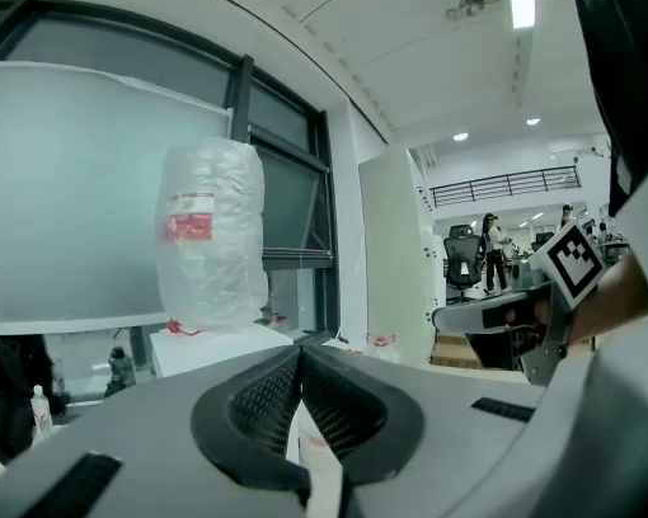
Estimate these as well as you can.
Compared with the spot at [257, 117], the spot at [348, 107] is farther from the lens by 0.39 m.
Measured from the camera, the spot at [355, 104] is 1.84 m away.
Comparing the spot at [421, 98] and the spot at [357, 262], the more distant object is the spot at [421, 98].
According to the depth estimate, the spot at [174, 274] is 0.32 m from the camera.
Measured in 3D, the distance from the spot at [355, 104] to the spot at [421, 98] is 1.03 m.
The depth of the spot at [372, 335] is 1.50 m.
